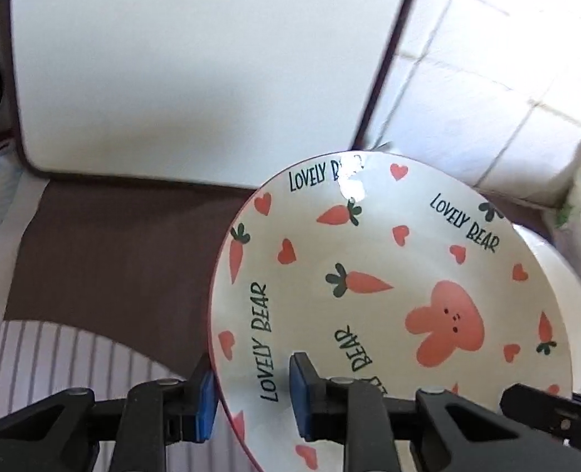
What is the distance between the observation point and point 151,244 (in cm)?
31.3

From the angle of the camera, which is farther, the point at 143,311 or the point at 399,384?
the point at 143,311

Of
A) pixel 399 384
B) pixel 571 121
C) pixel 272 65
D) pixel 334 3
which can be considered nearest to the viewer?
pixel 399 384

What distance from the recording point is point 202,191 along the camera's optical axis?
0.348 meters

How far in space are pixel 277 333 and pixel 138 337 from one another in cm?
14.2

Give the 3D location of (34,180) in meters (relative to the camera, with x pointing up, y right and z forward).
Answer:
(0.053, -0.221, 0.314)

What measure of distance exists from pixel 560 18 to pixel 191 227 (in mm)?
384

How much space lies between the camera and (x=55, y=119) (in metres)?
0.273

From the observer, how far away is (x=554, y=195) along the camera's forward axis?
48.3 centimetres

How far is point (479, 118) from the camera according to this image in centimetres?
38.4

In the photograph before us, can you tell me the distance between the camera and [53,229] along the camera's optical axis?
0.967 ft

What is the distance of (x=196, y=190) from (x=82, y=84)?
0.131m

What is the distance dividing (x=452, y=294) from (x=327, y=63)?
0.573 feet

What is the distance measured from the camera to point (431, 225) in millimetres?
222

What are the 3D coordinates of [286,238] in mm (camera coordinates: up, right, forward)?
(-1, -2, 191)

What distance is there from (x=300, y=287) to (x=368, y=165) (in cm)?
7.8

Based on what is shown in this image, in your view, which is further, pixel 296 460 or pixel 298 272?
pixel 298 272

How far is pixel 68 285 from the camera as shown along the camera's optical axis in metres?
0.273

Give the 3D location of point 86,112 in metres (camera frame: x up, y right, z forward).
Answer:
(0.095, -0.148, 0.274)

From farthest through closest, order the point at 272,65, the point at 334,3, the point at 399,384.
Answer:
the point at 272,65 → the point at 334,3 → the point at 399,384

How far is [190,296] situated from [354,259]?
0.143m

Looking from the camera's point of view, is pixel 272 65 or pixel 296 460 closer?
pixel 296 460

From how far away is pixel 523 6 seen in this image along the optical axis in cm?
27.5
